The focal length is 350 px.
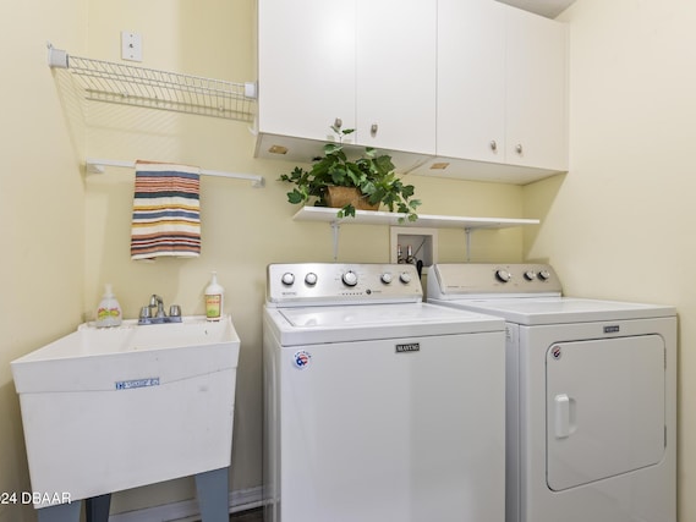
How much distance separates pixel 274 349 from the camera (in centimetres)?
114

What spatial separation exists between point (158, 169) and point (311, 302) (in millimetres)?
840

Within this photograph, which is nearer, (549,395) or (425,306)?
(549,395)

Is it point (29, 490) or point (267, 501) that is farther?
point (267, 501)

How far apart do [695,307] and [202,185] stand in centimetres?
214

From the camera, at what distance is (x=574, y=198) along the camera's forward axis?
5.97 ft

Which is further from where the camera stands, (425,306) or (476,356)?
(425,306)

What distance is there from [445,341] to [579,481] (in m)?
0.76

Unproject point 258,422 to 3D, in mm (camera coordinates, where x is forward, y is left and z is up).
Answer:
(1696, 429, -783)

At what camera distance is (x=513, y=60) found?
1.72m

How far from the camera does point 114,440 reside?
3.07 ft

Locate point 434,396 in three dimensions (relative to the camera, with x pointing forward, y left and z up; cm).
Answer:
(106, -27, -42)

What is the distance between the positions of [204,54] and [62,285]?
116 centimetres

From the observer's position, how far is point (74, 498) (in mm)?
911

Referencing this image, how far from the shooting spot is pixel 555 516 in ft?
3.86

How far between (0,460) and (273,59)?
153cm

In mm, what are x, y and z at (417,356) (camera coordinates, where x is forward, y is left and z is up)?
(1057, -217, -295)

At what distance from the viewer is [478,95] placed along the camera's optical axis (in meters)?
1.66

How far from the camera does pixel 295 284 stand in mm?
1550

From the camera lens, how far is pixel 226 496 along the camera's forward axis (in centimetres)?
106

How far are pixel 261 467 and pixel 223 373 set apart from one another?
0.93 meters
